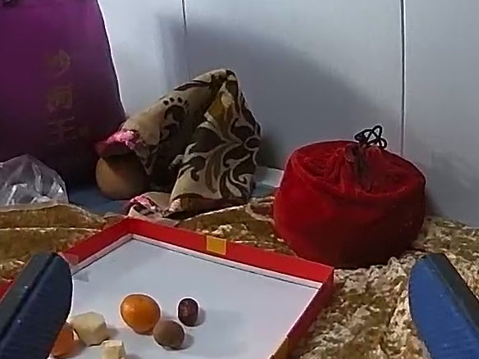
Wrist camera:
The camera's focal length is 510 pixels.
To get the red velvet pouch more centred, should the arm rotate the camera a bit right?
Yes
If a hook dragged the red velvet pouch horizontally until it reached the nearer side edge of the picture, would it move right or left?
Right
